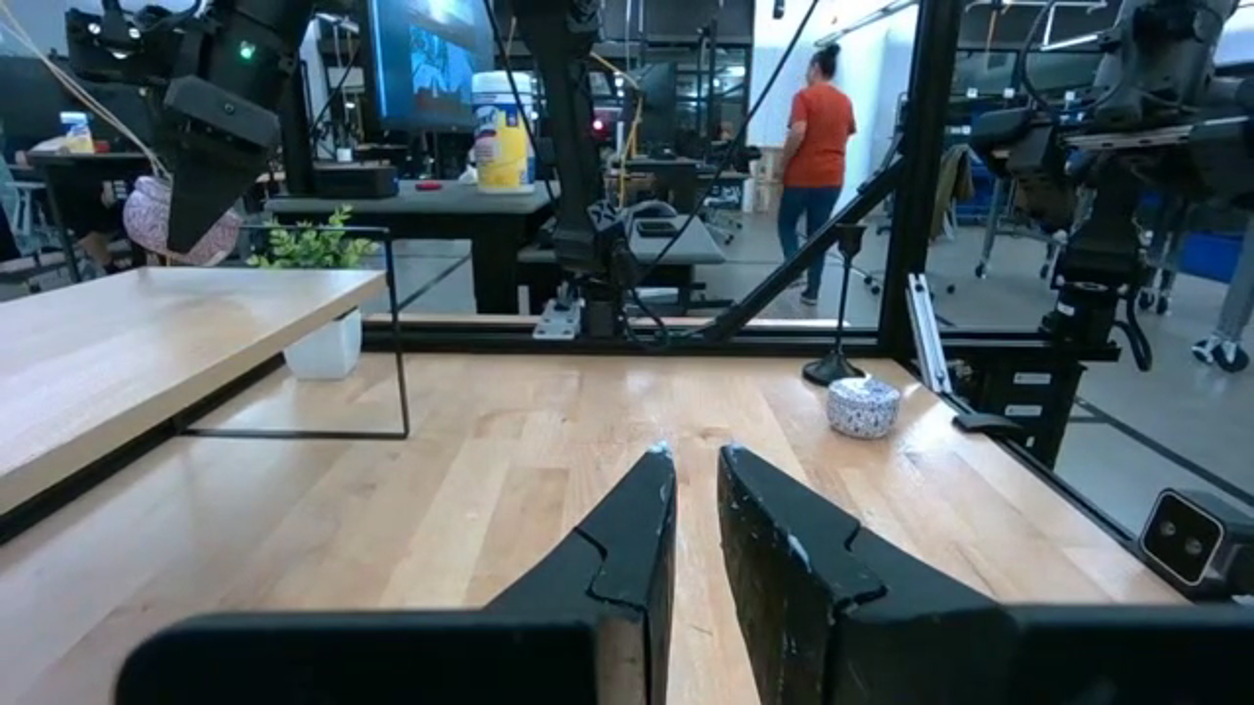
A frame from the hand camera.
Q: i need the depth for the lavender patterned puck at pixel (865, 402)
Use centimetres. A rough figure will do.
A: 56
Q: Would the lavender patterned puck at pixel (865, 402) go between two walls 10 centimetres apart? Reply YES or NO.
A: YES
